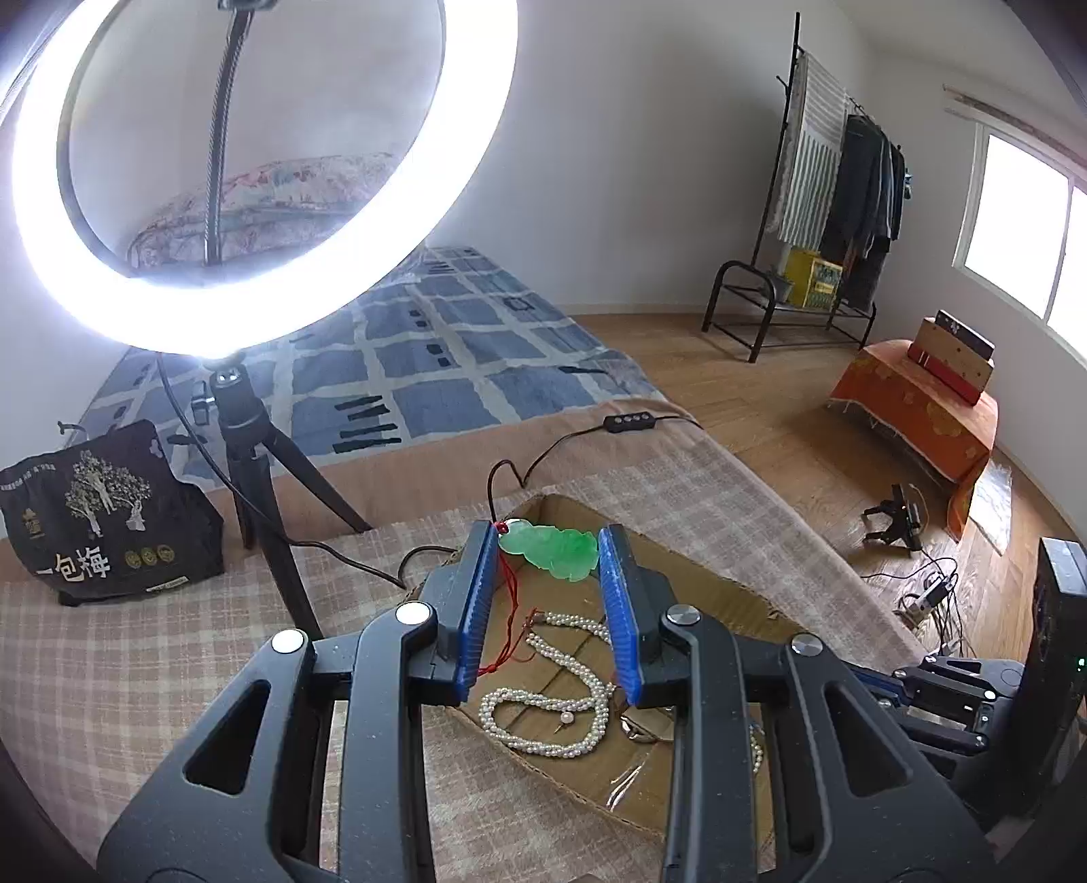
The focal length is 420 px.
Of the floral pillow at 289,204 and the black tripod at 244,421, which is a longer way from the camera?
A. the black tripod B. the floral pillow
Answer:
B. the floral pillow
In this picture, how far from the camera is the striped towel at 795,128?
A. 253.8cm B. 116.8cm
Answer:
B. 116.8cm
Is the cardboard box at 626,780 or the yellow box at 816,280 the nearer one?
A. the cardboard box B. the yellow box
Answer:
A. the cardboard box
